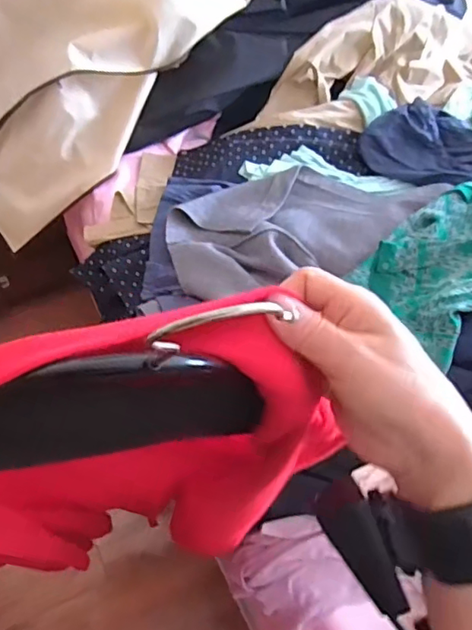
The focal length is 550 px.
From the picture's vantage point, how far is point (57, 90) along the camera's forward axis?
1031 millimetres

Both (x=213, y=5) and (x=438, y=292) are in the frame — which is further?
(x=213, y=5)

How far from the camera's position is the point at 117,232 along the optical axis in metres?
1.010

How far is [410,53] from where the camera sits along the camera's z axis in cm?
117.0

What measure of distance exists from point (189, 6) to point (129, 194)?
373 mm

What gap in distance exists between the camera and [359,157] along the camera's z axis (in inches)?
42.85

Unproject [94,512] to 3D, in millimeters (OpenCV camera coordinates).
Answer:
(-255, 354, 948)

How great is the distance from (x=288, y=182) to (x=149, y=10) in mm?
415

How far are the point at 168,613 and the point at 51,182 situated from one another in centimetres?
95.5

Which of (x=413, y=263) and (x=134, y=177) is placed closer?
(x=413, y=263)

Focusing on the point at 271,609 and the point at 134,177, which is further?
the point at 134,177

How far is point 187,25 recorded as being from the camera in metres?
1.053

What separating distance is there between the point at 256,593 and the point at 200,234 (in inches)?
22.59

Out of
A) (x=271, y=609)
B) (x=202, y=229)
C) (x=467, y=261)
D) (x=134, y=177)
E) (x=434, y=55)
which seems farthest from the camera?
(x=434, y=55)

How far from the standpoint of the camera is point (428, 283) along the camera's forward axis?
2.859 ft

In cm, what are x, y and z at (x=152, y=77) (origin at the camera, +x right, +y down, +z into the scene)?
(-17.0, -46.8, 108.7)

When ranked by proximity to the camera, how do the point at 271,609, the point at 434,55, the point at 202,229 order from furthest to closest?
the point at 434,55
the point at 202,229
the point at 271,609

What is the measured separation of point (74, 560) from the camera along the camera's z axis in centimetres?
85.2

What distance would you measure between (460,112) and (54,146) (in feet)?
2.587

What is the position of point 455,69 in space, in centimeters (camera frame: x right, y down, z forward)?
(42.6, -48.5, 117.6)

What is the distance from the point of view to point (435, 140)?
1058 millimetres

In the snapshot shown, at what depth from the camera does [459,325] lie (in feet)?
2.551

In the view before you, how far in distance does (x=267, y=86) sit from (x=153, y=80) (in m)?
0.224
